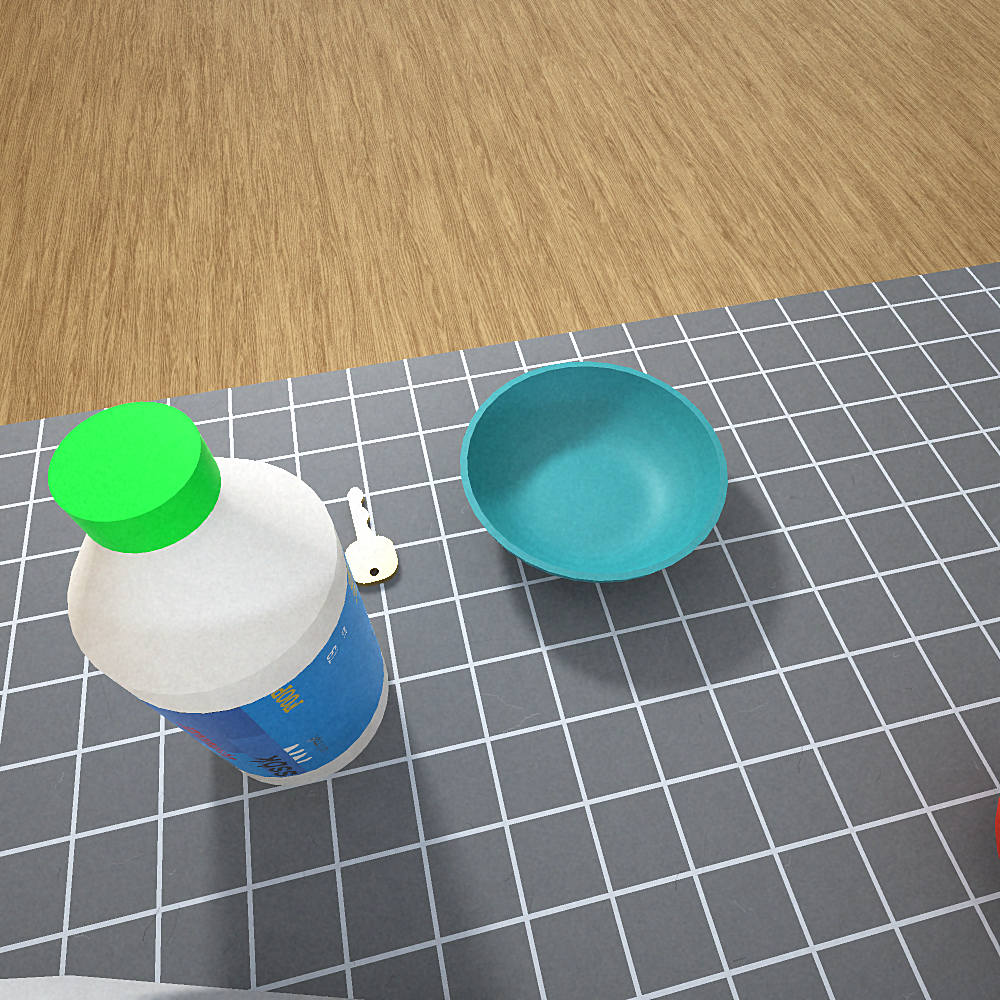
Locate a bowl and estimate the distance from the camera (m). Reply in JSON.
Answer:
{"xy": [593, 471], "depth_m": 0.330}

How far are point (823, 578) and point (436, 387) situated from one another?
20.1cm

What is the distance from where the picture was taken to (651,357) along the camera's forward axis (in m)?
0.374

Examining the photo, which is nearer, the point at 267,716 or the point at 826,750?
the point at 267,716

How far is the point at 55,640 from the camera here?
0.289m

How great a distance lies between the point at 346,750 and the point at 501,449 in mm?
143

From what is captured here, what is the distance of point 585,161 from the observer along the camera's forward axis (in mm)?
1895

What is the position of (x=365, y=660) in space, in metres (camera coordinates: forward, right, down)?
(0.231, -0.043, 0.052)

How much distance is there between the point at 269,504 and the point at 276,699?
0.053 m

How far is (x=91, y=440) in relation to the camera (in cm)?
14.8

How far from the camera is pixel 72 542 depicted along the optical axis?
31.3cm

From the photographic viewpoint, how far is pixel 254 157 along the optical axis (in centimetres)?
189.4

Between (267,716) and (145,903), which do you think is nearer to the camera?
(267,716)

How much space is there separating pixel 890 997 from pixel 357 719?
19.3 centimetres

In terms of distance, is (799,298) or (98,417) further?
(799,298)

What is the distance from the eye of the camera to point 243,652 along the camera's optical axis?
0.168 m

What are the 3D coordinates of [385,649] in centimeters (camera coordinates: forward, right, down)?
(28.8, -4.6, 6.0)

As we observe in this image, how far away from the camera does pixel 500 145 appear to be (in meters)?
1.931
